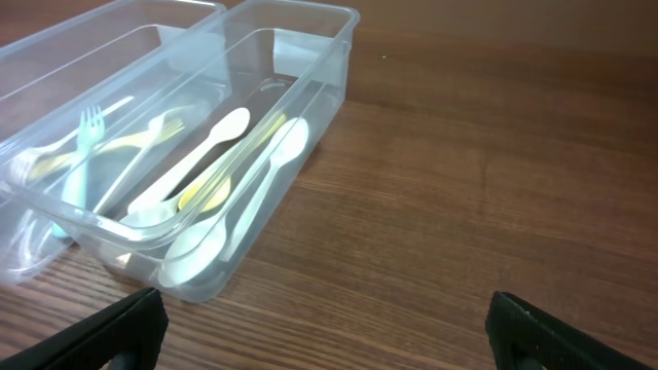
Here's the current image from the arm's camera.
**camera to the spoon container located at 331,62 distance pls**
The camera is separated from the spoon container located at 331,62 by 30.8 centimetres.

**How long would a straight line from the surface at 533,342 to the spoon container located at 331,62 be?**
The direct distance between the surface at 533,342 and the spoon container located at 331,62 works out to 27.9 centimetres.

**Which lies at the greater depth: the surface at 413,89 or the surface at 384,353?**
Between the surface at 384,353 and the surface at 413,89, the one that lies farther from the camera is the surface at 413,89.

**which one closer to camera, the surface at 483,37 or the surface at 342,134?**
From the camera's viewpoint, the closer of the surface at 483,37 and the surface at 342,134 is the surface at 342,134.

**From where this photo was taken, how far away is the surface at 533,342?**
The z-distance from the camera to the surface at 533,342 is 7.5 centimetres.

